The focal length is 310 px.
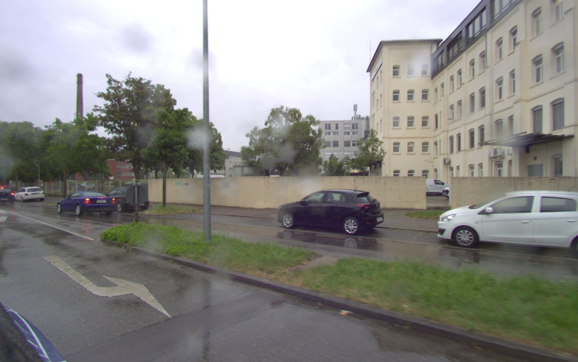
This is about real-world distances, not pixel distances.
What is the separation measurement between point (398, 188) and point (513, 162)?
14.6 metres

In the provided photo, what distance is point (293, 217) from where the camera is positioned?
11520mm

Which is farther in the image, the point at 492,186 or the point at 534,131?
the point at 534,131

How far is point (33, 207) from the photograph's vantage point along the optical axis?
30.8 metres

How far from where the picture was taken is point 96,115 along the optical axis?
26184mm

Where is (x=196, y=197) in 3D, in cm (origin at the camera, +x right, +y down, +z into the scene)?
(-657, 113, 2217)

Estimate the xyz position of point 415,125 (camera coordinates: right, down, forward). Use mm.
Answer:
(18148, -7704, 45363)

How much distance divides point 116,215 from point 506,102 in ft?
105

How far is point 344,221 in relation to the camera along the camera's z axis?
10.6 meters

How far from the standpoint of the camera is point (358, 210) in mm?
10086

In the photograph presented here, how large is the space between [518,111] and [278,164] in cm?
2015

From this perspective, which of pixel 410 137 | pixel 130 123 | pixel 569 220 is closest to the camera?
pixel 569 220

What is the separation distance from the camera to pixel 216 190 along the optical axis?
68.7 ft

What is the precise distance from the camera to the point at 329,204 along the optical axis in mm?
10647

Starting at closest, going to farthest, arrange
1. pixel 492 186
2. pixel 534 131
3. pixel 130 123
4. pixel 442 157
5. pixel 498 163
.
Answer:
pixel 492 186 → pixel 534 131 → pixel 498 163 → pixel 130 123 → pixel 442 157

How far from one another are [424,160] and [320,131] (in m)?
30.5

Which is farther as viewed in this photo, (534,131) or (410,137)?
(410,137)

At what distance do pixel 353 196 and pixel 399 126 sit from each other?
3888 centimetres

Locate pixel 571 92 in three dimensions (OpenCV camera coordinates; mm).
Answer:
(18243, -5534, 20619)

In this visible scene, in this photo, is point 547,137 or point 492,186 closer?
point 492,186

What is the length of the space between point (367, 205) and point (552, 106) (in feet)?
70.1

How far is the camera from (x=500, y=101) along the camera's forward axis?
2894 cm

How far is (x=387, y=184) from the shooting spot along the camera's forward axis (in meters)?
18.0
